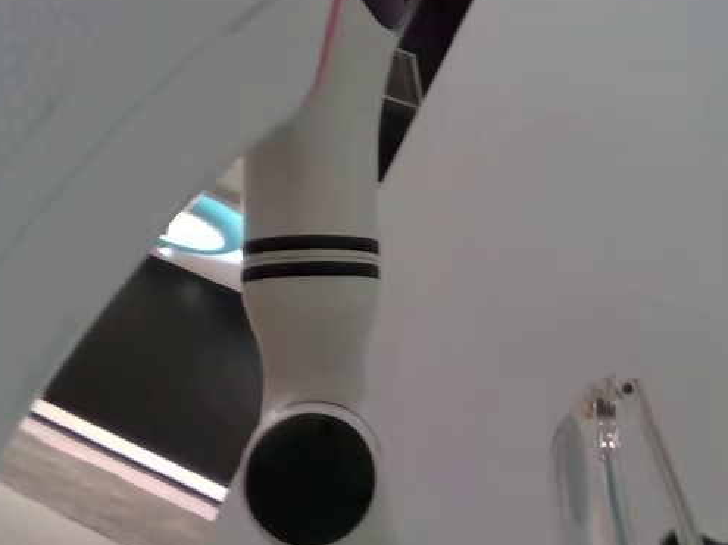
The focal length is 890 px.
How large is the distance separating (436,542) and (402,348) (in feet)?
0.51

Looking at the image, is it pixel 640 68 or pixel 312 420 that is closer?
pixel 312 420

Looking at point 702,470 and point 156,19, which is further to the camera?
point 702,470

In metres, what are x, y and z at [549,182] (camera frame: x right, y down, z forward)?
(0.156, -0.076, 0.742)

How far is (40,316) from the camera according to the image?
0.851 feet

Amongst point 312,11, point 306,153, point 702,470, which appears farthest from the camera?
point 702,470

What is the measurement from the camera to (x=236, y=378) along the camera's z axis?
5052 millimetres

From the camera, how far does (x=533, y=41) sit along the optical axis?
76.7 centimetres

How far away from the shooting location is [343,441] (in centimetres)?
39.8

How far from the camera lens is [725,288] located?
27.41 inches

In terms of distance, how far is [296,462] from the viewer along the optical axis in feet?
1.30

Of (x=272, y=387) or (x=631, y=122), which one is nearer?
(x=272, y=387)

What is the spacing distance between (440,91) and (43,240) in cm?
57.4

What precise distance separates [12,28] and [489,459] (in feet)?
1.86

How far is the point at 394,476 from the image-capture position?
715 millimetres

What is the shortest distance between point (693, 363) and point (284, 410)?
406mm

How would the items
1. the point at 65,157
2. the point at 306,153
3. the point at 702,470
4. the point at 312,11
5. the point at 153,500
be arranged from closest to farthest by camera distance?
the point at 65,157 → the point at 312,11 → the point at 306,153 → the point at 702,470 → the point at 153,500

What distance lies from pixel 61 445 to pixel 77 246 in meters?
5.58

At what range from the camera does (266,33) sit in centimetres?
30.8

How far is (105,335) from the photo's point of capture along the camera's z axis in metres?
5.28

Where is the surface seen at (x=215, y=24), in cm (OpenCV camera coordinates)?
(-4.5, -7.6, 27.4)

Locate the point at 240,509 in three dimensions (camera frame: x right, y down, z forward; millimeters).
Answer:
(-99, 190, 728)

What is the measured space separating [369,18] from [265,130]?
88mm
